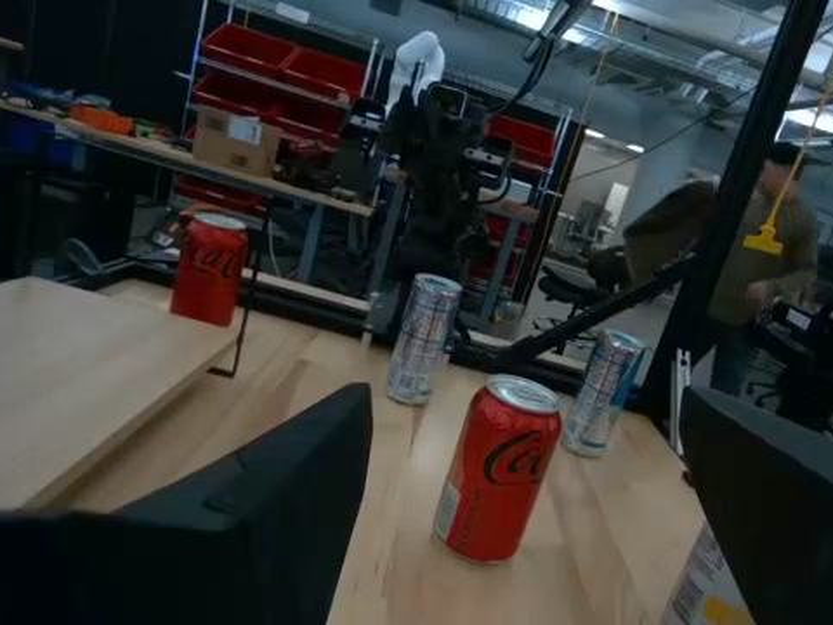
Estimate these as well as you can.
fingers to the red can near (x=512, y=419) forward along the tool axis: 22 centimeters.
